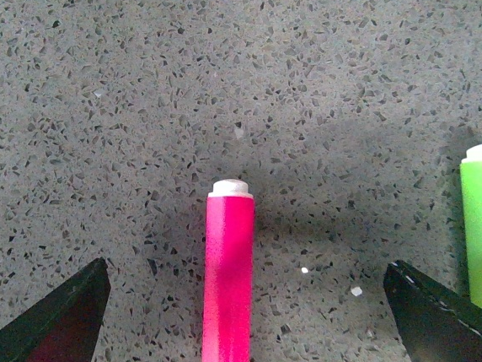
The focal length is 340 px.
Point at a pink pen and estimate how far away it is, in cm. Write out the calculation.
Pixel: (230, 202)
Edge pixels: (205, 285), (250, 287)
Size in pixels = sqrt((250 - 205)**2 + (287 - 285)**2) = 45 px
Physical size ~ 1.4 cm
Distance = focal length * physical size / size in pixels = 340 * 1.4 / 45 = 10.6 cm
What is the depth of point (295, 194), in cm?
11.5
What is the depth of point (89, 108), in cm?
12.1
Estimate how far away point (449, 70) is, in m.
0.118
